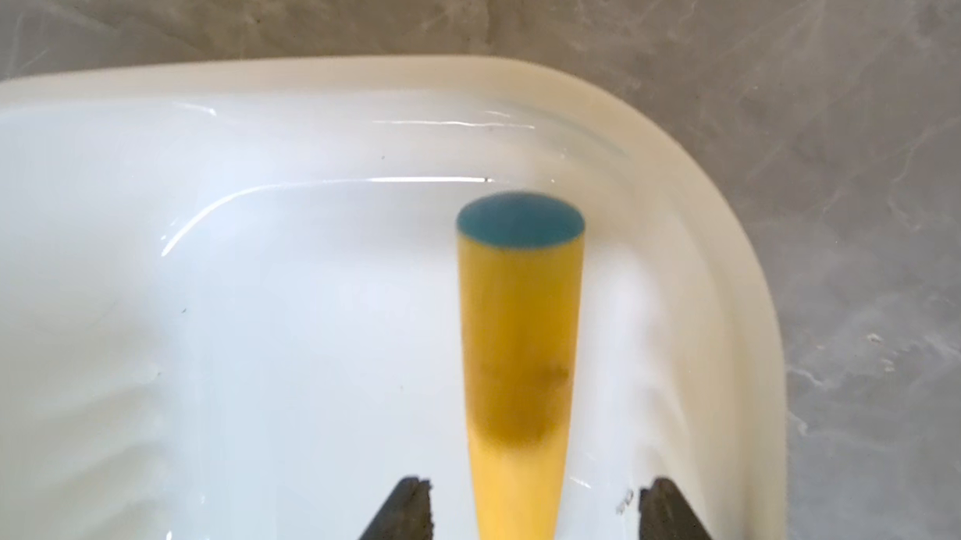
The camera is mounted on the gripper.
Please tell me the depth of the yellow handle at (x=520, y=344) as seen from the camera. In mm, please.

About 108 millimetres.

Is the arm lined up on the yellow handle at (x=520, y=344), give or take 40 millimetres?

Yes.

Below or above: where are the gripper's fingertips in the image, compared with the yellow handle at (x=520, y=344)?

Below.

